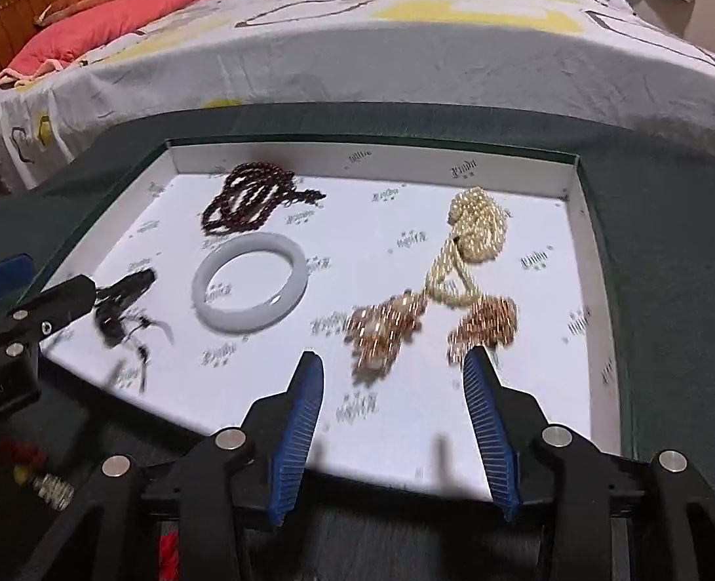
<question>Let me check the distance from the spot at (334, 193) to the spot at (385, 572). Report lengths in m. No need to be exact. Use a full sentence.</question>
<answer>As the crow flies, the spot at (334, 193) to the spot at (385, 572) is 0.23 m.</answer>
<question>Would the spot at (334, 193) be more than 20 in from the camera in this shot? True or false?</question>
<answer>false</answer>
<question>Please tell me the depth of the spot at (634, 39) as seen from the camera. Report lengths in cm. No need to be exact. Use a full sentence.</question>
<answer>Relative to the camera, the spot at (634, 39) sits at a depth of 33 cm.</answer>
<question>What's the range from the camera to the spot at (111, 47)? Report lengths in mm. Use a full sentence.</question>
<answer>From the lens, the spot at (111, 47) is about 722 mm away.</answer>
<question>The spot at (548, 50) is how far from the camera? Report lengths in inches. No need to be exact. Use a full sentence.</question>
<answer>Looking through the camera, the spot at (548, 50) is about 13 in away.</answer>
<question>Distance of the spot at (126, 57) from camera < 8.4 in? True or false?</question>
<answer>false</answer>
